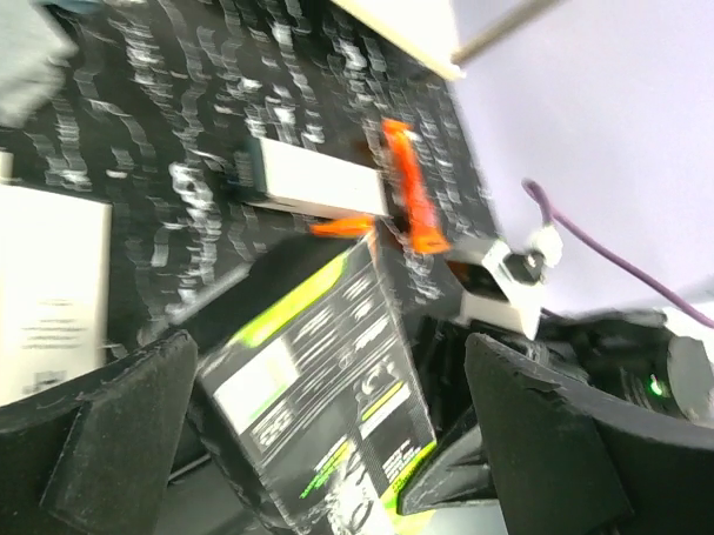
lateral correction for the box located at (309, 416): Left
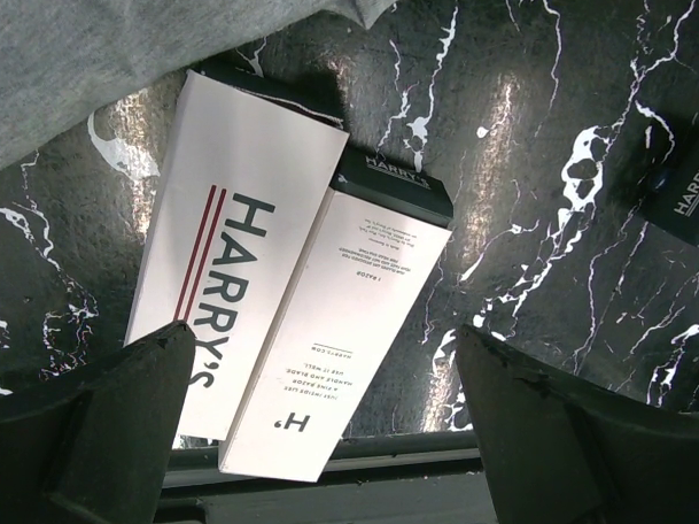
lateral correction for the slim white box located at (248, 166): Left
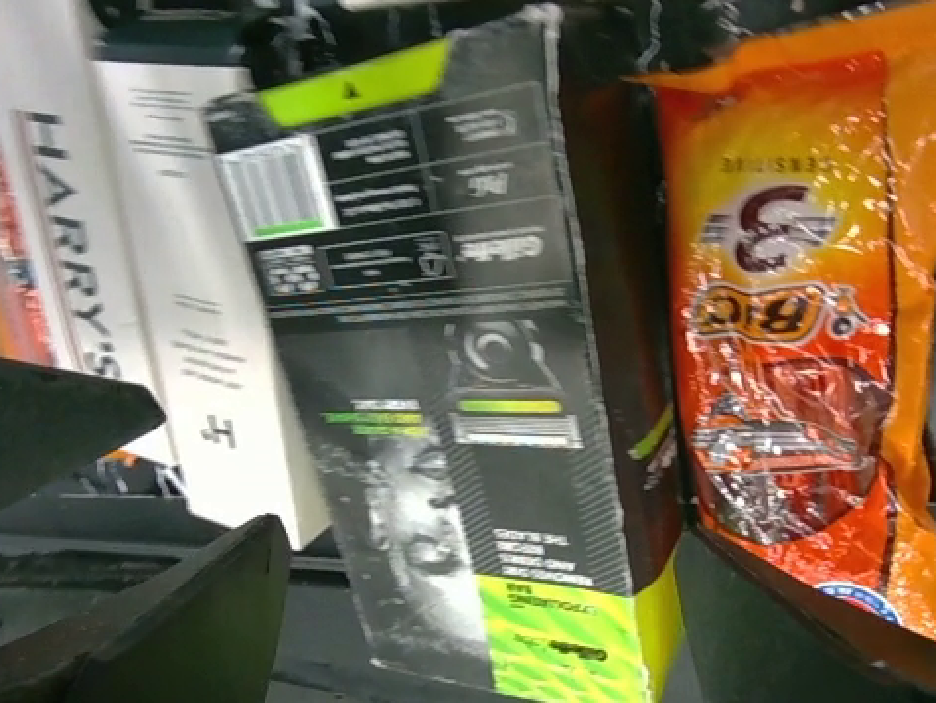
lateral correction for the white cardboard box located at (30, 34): Left
